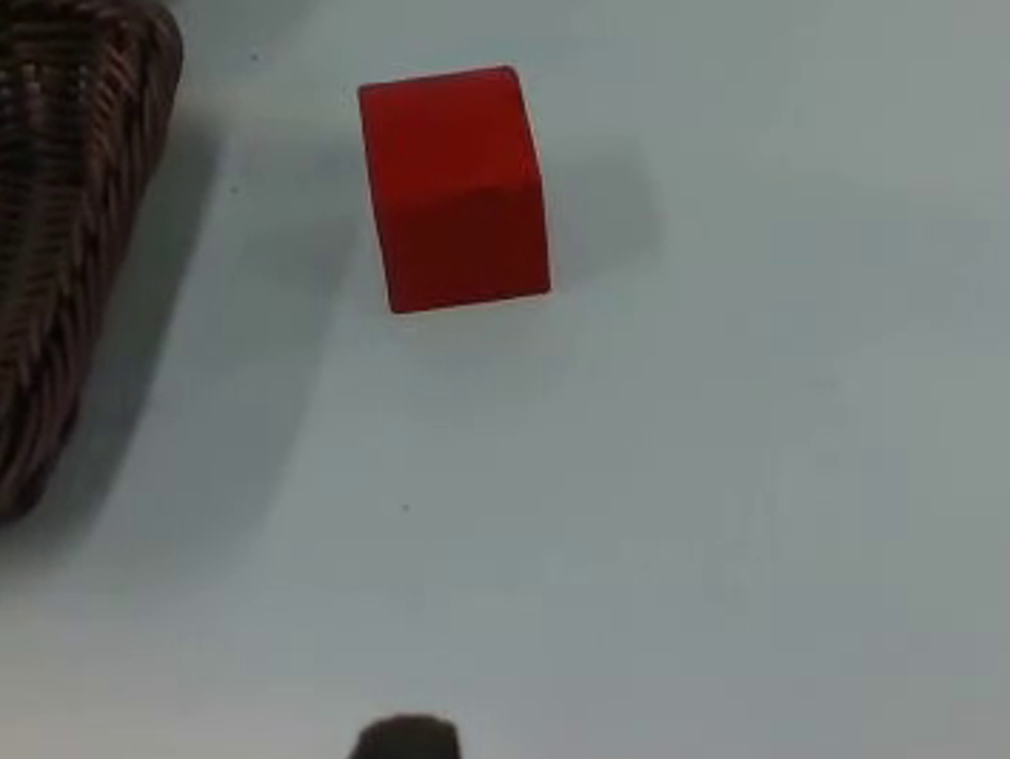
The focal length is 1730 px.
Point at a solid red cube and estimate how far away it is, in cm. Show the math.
Location: (449, 152)
Edges: (440, 78), (472, 301)
Span in the image = sqrt((472 - 440)^2 + (301 - 78)^2) = 225 px
Real span ≈ 6.5 cm
Distance from the camera = focal length * real span / span in the image = 1730 * 6.5 / 225 = 50.0 cm
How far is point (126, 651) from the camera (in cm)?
44.7
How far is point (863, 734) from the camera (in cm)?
41.9
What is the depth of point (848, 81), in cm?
57.2
